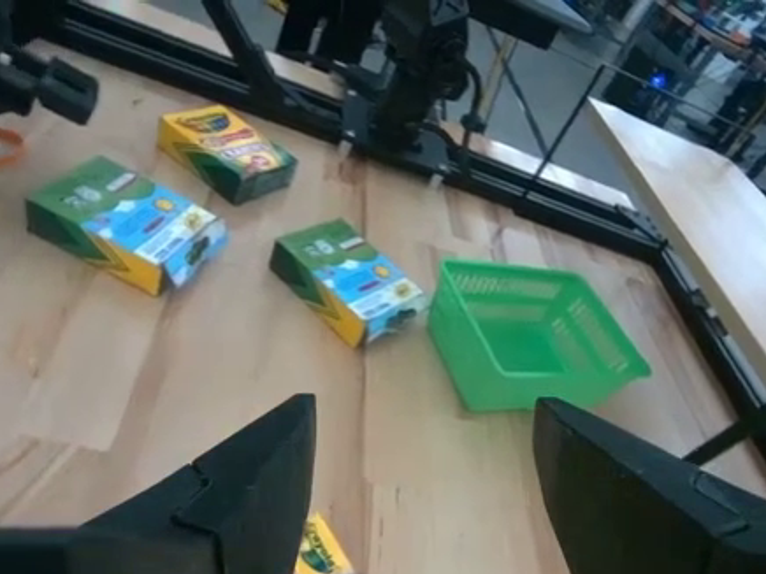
Going 200 mm along the direction the fingers point: short of the blue-and-yellow crayon box at pixel (345, 279) still? True or false? true
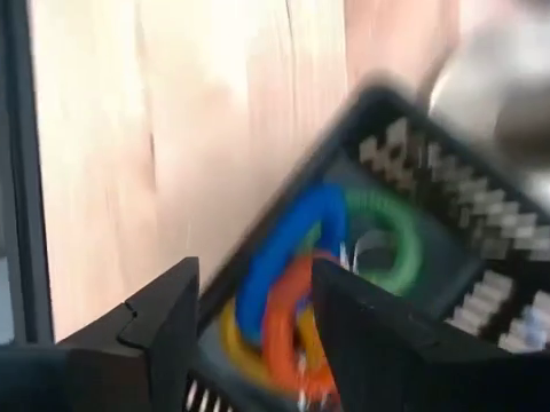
Going 80 mm along the direction the fingers point: short of the black basket at pixel (519, 250) still? True or false? false
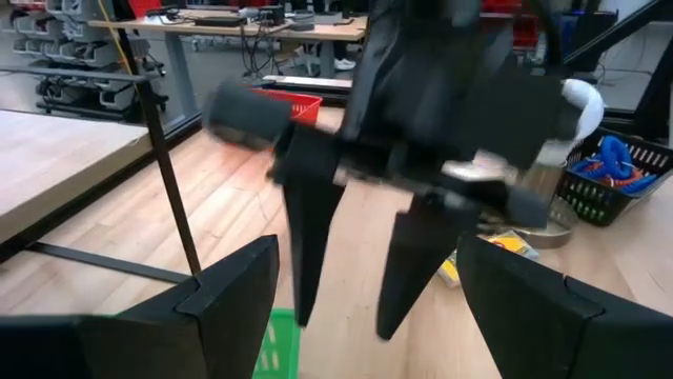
Going 500 mm along the direction the fingers point: short of the black frame rail at pixel (24, 241) still? True or false? false
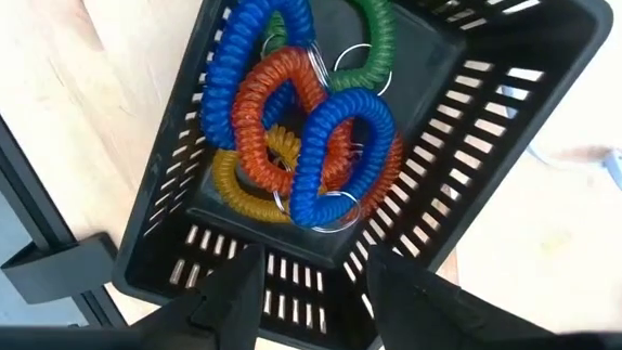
Going 27 mm along the direction the fingers point: short of the black basket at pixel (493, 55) still? True or false? true
